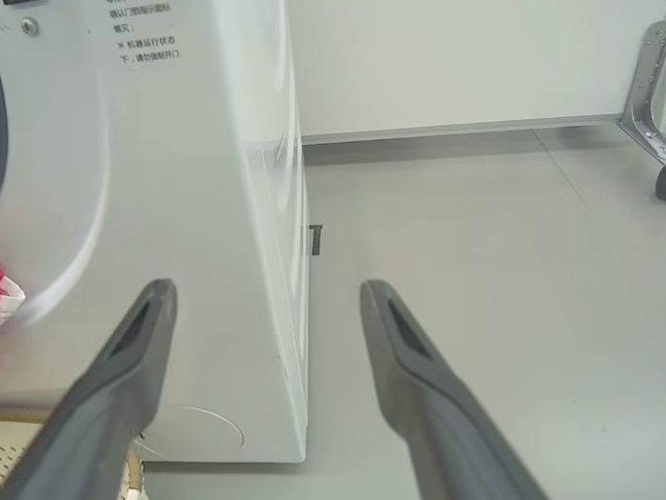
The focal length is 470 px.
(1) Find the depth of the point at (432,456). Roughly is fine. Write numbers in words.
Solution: Three inches.
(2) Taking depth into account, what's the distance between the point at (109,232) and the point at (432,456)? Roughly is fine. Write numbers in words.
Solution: Nine inches.
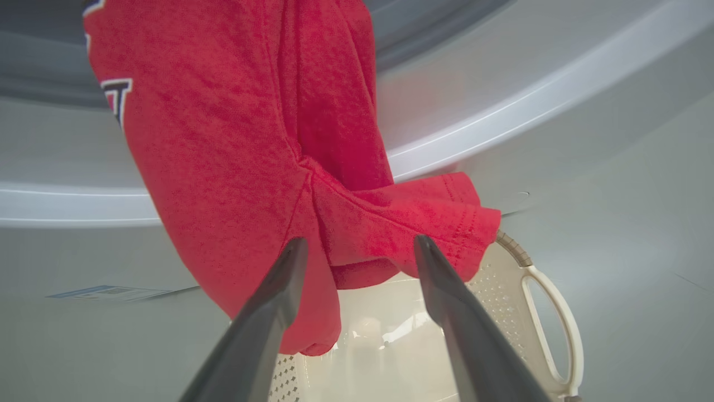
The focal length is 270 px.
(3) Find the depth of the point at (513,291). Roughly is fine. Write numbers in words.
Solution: Eight inches.
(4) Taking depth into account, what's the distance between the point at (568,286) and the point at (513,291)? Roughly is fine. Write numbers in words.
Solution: Ten inches.
